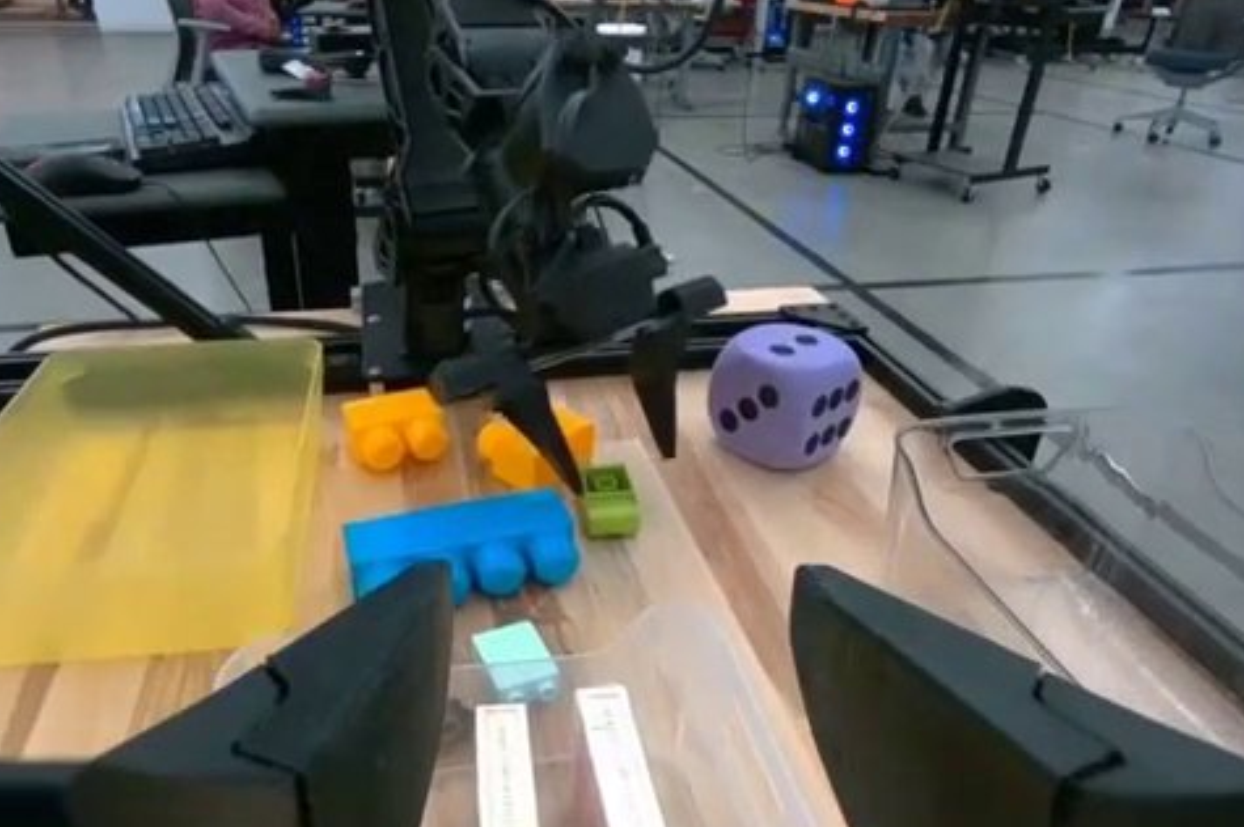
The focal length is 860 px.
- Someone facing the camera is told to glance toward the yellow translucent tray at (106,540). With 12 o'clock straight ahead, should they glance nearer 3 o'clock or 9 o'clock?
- 3 o'clock
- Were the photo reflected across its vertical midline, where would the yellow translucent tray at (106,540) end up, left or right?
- right
